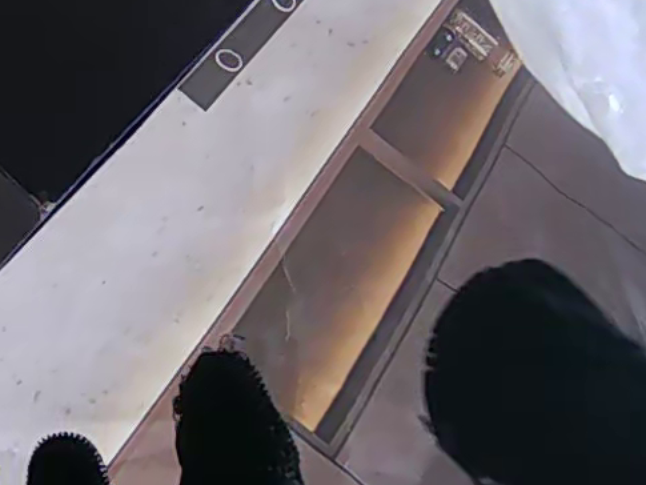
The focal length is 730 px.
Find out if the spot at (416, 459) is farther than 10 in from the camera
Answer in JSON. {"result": true}
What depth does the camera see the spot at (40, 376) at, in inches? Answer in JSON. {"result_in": 21.4}
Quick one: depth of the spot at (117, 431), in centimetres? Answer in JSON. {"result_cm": 55.1}
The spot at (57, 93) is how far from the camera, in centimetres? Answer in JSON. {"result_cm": 23.7}
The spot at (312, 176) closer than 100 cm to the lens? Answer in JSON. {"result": true}
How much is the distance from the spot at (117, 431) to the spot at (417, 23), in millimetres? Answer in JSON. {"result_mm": 661}
